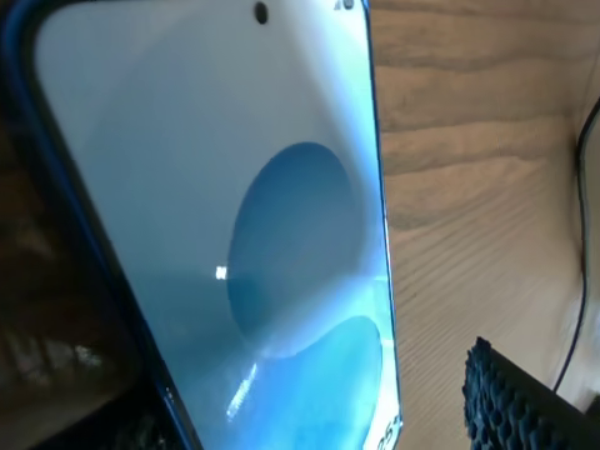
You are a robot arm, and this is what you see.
Is the phone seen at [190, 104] sitting left or right of the fingertips? For the phone, it's left.
For pointing straight at the phone, is the needed shift up or down in the camera frame? Head up to aim at the phone.
